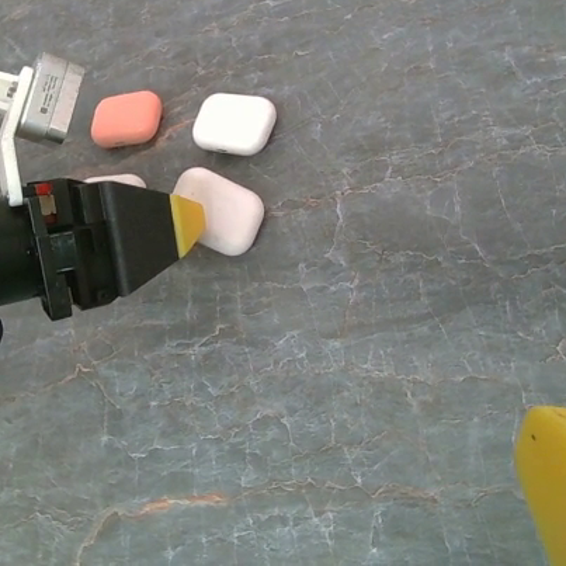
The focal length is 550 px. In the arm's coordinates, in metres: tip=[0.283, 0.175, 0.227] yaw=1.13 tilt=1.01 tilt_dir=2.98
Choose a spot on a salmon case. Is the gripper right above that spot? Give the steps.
Salmon case: pixel (127, 118)
Spot straight below the gripper: (419, 486)
Offset right in the image ≈ -0.179 m
Offset up in the image ≈ 0.264 m
Image right, in the arm's axes = (cos(yaw), sin(yaw)) = (cos(1.13), sin(1.13)) = (0.427, 0.904)
Image up, in the arm's axes = (-sin(yaw), cos(yaw)) = (-0.904, 0.427)
Move = offset right × image right + offset up × image up = -0.179 × (0.427, 0.904) + 0.264 × (-0.904, 0.427) = (-0.315, -0.049) m
Target = tip + move = (0.283, 0.175) + (-0.315, -0.049) = (-0.032, 0.126) m
Distance to move = √((-0.315)² + (-0.049)²) = 0.319 m
Lined up (within 0.02 m)? 0.319 ≥ 0.02, so no
